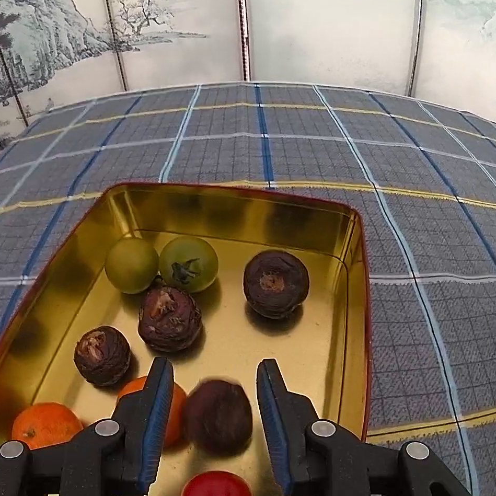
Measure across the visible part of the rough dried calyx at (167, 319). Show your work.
True size ~ 3.5 cm
Opposite edges: (139, 317), (201, 322)
Size in the image = sqrt((201 - 139)**2 + (322 - 317)**2) = 62 px
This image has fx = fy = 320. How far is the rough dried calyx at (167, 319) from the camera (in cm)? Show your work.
Distance from the camera = focal length * true size / size in the image = 320 * 3.5 / 62 = 18.1 cm
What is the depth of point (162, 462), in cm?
14.8
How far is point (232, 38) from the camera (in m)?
0.698
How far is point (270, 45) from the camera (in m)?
0.685
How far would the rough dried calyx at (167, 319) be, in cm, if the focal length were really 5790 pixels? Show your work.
Distance from the camera = focal length * true size / size in the image = 5790 * 3.5 / 62 = 326.9 cm
